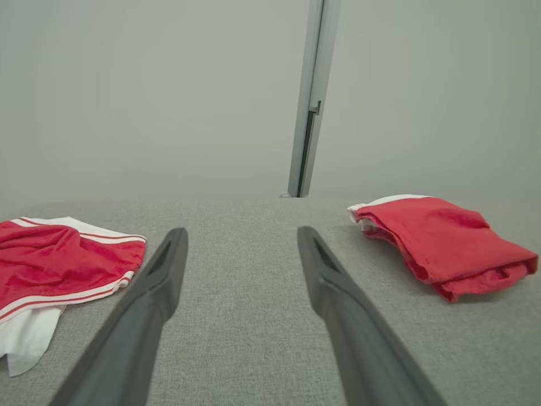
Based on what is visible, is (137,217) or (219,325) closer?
(219,325)

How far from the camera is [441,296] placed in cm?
27.9

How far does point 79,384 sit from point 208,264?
0.821 feet

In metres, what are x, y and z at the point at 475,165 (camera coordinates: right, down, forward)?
(0.603, -0.110, 0.847)

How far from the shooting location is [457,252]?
0.286m

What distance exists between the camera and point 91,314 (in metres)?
0.222

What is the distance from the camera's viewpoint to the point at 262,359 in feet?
0.671

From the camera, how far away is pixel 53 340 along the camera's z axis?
0.199 metres

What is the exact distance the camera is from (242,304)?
24.8 centimetres

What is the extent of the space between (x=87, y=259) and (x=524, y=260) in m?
0.438

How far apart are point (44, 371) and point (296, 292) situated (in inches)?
8.35

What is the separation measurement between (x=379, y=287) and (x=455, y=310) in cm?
6.9

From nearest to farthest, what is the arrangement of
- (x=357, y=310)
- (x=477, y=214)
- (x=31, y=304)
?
(x=357, y=310) < (x=31, y=304) < (x=477, y=214)

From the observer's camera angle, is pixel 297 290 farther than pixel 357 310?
Yes

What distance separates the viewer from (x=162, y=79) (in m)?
0.653

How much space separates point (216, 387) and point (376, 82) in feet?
2.444

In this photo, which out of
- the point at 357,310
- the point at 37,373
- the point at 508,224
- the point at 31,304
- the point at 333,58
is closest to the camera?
the point at 357,310

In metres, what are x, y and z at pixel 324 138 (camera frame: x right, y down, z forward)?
(0.145, -0.171, 0.761)

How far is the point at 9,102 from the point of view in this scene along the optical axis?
61.4 cm

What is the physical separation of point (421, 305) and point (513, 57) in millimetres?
804

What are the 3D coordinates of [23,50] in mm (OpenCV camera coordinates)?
(-558, -348, 577)

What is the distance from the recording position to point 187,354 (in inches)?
7.90
